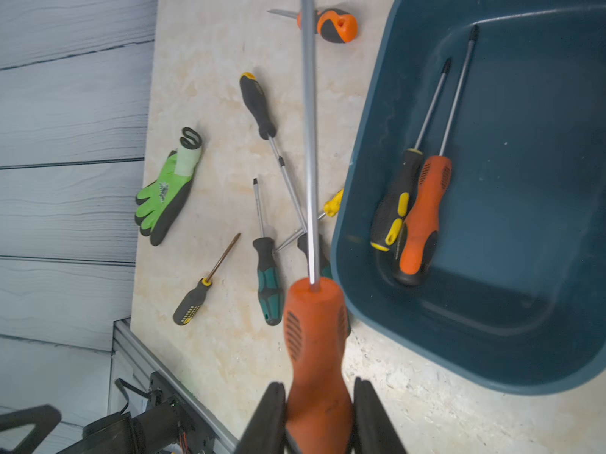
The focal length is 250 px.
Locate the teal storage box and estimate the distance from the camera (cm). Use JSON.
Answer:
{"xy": [511, 354], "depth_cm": 15.5}

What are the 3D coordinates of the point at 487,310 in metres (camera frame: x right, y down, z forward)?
(0.143, 0.060, 0.185)

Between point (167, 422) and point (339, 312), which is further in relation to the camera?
point (167, 422)

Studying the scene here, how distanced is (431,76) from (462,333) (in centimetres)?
19.7

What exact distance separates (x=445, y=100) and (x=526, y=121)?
0.060 m

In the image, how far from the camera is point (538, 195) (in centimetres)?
17.1

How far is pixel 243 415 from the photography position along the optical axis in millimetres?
359

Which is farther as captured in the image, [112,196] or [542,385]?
[112,196]

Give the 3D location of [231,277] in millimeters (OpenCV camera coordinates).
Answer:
(-104, 71, 382)

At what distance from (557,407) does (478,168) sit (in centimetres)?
16.9

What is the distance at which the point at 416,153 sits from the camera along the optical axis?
0.208 m

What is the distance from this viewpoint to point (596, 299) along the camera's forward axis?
131mm

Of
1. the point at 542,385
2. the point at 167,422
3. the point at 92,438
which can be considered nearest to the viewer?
the point at 542,385

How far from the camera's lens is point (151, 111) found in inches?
20.90

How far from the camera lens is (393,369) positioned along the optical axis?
23.2cm

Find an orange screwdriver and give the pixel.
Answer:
(315,333)

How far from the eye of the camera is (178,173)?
1.421 ft

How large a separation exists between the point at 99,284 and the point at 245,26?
56.7 cm

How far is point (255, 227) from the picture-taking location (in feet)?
1.161
